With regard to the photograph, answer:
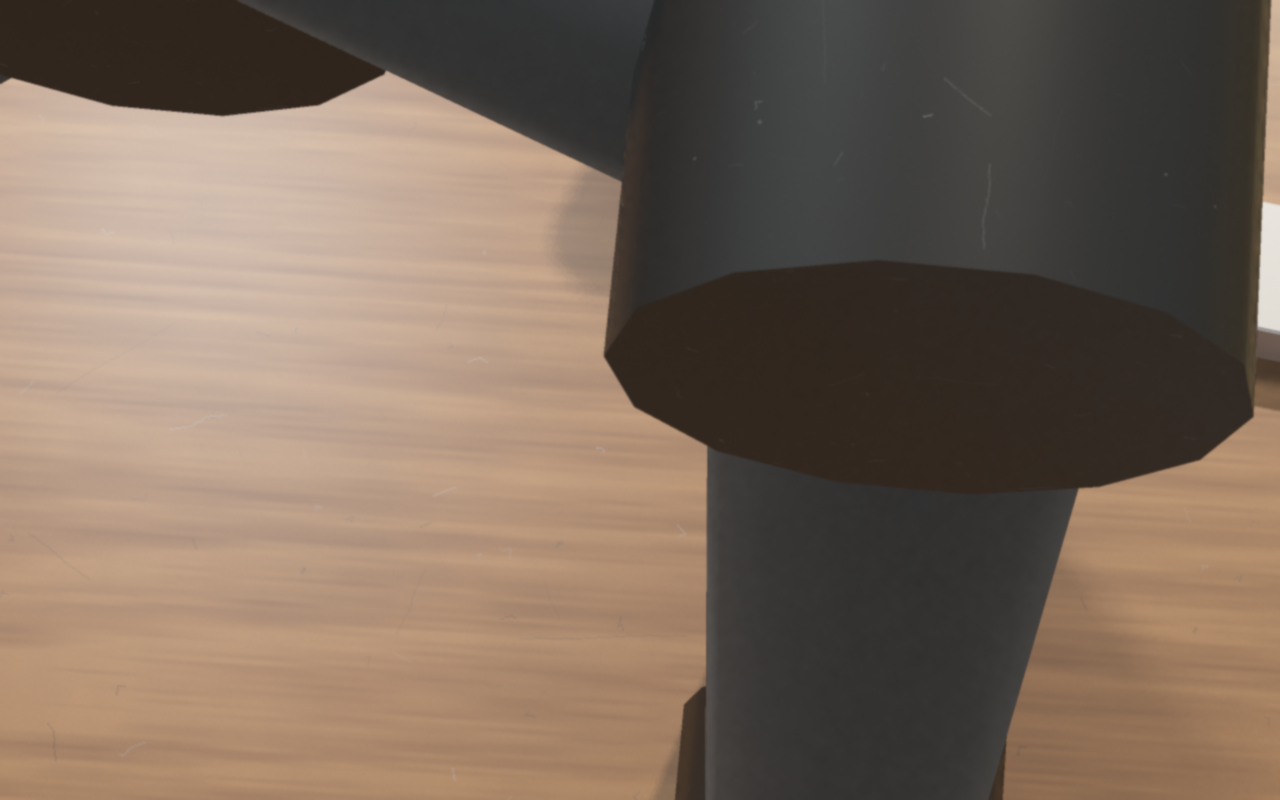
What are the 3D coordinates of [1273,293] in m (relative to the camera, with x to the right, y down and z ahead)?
(0.179, -0.030, 1.067)

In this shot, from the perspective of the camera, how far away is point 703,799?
914 millimetres

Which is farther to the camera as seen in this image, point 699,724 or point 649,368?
point 699,724

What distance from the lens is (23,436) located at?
107.4 cm

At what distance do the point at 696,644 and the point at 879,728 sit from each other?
384 millimetres

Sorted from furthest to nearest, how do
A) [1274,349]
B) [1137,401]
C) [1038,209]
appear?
1. [1274,349]
2. [1137,401]
3. [1038,209]

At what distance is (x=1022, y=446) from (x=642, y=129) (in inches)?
2.56

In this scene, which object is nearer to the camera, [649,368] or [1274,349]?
[649,368]

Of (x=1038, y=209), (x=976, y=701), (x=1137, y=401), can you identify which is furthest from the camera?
(x=976, y=701)

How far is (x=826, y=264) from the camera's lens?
0.43 meters

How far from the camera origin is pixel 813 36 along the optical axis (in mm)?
447

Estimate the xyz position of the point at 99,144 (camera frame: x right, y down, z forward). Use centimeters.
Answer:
(-15.8, -7.5, 110.5)

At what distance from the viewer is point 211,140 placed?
110.6 cm

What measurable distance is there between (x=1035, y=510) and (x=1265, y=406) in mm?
518

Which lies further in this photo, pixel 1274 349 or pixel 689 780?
pixel 1274 349

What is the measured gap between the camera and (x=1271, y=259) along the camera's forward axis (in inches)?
42.14

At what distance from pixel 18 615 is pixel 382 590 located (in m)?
0.10

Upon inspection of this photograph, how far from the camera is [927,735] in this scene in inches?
26.72

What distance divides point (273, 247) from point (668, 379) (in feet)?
2.07

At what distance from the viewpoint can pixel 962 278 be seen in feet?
1.43

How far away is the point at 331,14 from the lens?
0.53 metres

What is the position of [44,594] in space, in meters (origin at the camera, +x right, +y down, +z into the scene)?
(-0.167, 0.054, 1.058)

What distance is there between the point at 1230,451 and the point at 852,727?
425 millimetres
